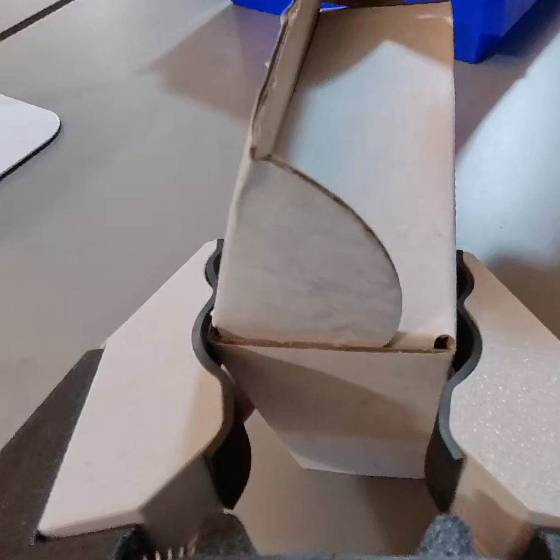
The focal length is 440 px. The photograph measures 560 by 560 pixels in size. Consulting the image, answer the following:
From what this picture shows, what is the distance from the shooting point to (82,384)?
8.8 centimetres

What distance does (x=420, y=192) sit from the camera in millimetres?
104

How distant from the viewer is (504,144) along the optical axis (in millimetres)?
260

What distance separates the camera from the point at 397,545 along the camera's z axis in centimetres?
15.1

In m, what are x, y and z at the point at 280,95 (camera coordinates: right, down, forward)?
(0.001, -0.050, 0.122)

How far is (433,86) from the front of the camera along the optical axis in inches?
4.98

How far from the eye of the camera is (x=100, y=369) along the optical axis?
9.1 centimetres

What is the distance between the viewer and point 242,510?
17.2 cm

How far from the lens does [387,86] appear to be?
0.424 ft

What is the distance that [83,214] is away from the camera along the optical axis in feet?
0.99

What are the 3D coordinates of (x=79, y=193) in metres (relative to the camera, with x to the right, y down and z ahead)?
(-0.128, -0.057, 0.317)
